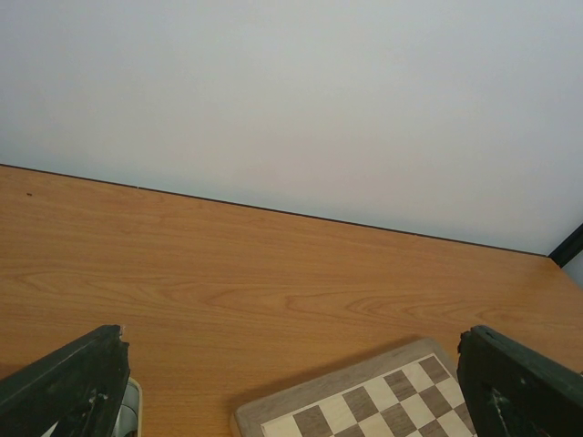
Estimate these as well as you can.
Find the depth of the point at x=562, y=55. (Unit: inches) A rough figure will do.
21 in
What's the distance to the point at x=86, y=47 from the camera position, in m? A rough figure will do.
0.44 m
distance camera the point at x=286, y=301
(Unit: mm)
474 mm
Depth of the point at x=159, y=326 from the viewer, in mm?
390 mm
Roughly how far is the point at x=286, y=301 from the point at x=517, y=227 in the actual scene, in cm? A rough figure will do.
61 cm
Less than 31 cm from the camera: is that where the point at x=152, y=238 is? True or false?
false
